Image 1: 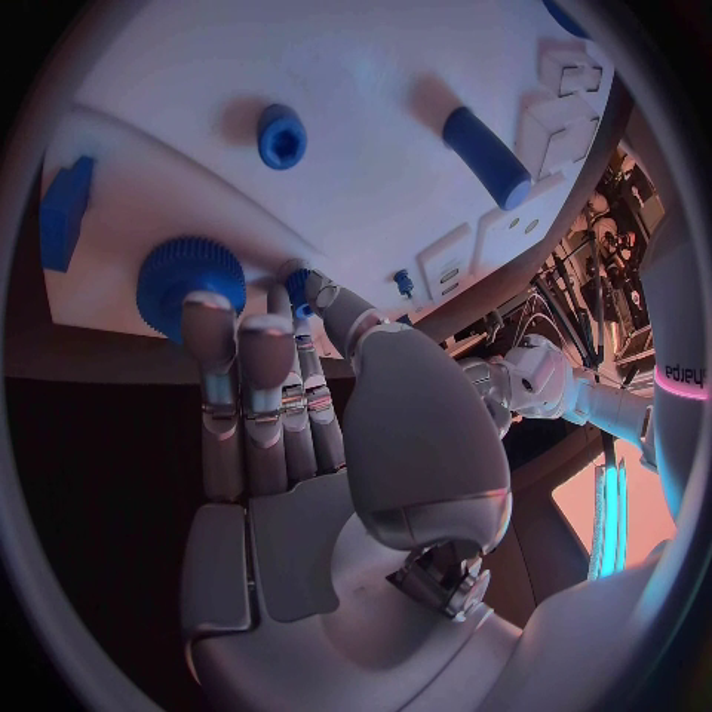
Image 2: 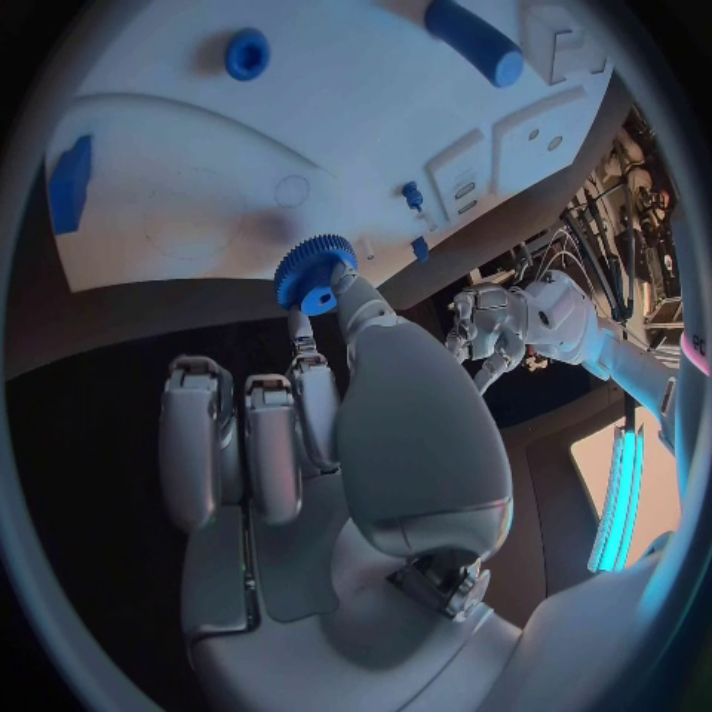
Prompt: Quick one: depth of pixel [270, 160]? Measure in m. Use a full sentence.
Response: The camera is separated from pixel [270, 160] by 0.08 m.

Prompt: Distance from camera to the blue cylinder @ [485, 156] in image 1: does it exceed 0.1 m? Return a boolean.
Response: false

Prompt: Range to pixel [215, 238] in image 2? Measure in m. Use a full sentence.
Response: Pixel [215, 238] in image 2 lies at roughly 0.11 m from the camera.

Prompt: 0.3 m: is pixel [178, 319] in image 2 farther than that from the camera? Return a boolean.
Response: false

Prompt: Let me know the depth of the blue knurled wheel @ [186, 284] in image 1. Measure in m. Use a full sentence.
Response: Along the camera's viewing axis, the blue knurled wheel @ [186, 284] in image 1 is 0.07 m out.

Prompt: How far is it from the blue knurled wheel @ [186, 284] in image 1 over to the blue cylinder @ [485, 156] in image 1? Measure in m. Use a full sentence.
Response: distance from the blue knurled wheel @ [186, 284] in image 1 to the blue cylinder @ [485, 156] in image 1 is roughly 0.13 m

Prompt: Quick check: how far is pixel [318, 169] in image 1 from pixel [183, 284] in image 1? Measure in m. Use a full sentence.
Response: Going straight from pixel [318, 169] in image 1 to pixel [183, 284] in image 1 covers 0.07 m.

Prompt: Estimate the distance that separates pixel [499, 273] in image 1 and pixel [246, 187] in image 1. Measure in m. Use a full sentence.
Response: Pixel [499, 273] in image 1 and pixel [246, 187] in image 1 sit about 0.37 m from each other.

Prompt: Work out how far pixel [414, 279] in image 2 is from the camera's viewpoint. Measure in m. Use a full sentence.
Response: The range from the camera to pixel [414, 279] in image 2 is 0.41 m.

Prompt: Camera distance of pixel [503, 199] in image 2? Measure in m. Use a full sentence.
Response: From the lens, pixel [503, 199] in image 2 is about 0.19 m away.

